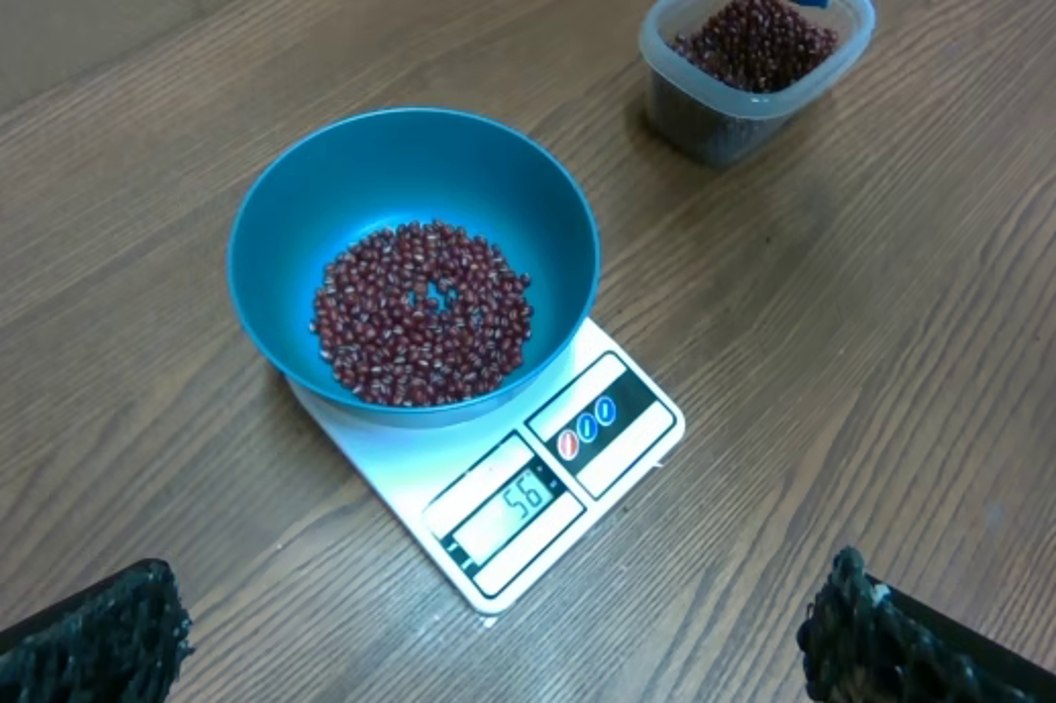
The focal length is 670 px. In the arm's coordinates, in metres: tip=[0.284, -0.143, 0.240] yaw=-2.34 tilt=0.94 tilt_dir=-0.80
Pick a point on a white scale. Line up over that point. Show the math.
White scale: pixel (498, 483)
Spot straight below the gripper: (478, 679)
Offset right in the image ≈ 0.006 m
Offset up in the image ≈ 0.090 m
Image right, in the arm's axes = (cos(yaw), sin(yaw)) = (cos(-2.34), sin(-2.34)) = (-0.696, -0.718)
Image up, in the arm's axes = (-sin(yaw), cos(yaw)) = (0.718, -0.696)
Move = offset right × image right + offset up × image up = 0.006 × (-0.696, -0.718) + 0.090 × (0.718, -0.696) = (0.060, -0.067) m
Goal = tip + move = (0.284, -0.143) + (0.060, -0.067) = (0.344, -0.210) m
Length of the move = √(0.060² + (-0.067)²) = 0.090 m
Already lined up (within 0.02 m)? 0.090 ≥ 0.02, so no
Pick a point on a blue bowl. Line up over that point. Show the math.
Blue bowl: pixel (404, 166)
Spot straight below the gripper: (478, 679)
Offset right in the image ≈ -0.050 m
Offset up in the image ≈ 0.247 m
Image right, in the arm's axes = (cos(yaw), sin(yaw)) = (cos(-2.34), sin(-2.34)) = (-0.696, -0.718)
Image up, in the arm's axes = (-sin(yaw), cos(yaw)) = (0.718, -0.696)
Move = offset right × image right + offset up × image up = -0.050 × (-0.696, -0.718) + 0.247 × (0.718, -0.696) = (0.212, -0.136) m
Goal = tip + move = (0.284, -0.143) + (0.212, -0.136) = (0.496, -0.279) m
Length of the move = √(0.212² + (-0.136)²) = 0.252 m
Already lined up (within 0.02 m)? 0.252 ≥ 0.02, so no
